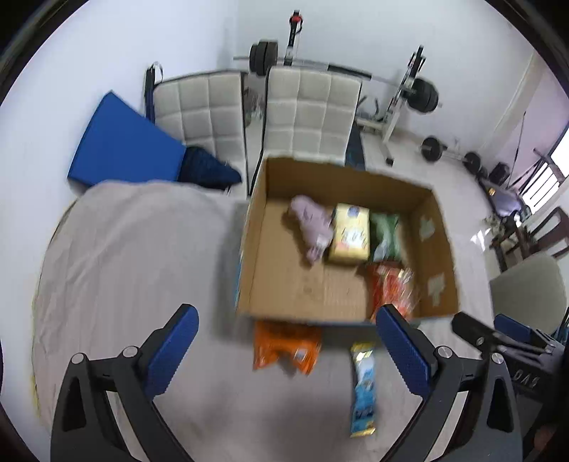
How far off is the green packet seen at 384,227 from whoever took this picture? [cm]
37.0 cm.

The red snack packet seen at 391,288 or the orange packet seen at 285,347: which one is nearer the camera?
The orange packet.

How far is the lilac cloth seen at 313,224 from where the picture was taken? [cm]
36.5 cm.

